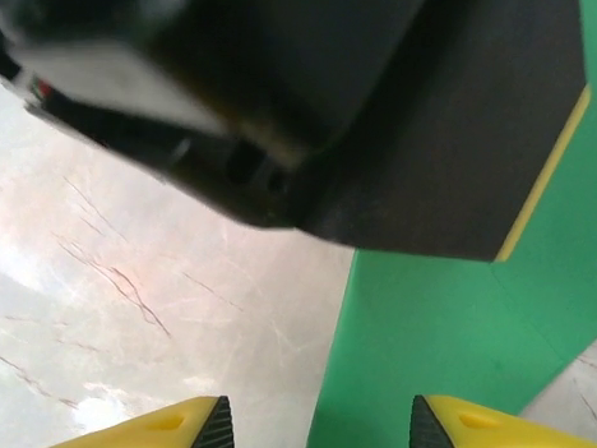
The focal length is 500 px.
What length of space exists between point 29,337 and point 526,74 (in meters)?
0.157

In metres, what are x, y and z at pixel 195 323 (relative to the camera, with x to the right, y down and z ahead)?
(-0.030, 0.029, 0.148)

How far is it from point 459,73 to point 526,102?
0.054 feet

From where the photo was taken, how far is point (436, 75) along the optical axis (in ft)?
0.204

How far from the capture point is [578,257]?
0.132 m

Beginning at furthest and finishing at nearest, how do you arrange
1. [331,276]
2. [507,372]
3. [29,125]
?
[29,125]
[331,276]
[507,372]

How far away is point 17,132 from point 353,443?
0.568 feet

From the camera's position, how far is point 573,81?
0.079 m

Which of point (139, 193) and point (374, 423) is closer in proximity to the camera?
point (374, 423)

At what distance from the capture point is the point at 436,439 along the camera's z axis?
74 mm

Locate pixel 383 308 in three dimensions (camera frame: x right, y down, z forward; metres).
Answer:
(0.023, 0.023, 0.138)

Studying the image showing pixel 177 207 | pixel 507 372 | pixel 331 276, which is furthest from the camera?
pixel 177 207

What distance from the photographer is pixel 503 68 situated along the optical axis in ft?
0.221

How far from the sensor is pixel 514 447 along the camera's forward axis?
6.7cm

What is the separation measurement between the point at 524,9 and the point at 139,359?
131 mm

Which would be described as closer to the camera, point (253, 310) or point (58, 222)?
point (253, 310)

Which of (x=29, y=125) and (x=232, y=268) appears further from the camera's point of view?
(x=29, y=125)

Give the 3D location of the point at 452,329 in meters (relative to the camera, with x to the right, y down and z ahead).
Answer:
(0.041, 0.028, 0.131)

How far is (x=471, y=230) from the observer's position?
2.90 inches

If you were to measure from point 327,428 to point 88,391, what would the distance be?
0.234 feet

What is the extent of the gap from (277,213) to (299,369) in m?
0.085

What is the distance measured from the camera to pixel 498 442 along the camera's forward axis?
0.069 m

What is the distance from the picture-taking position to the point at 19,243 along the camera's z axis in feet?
0.578
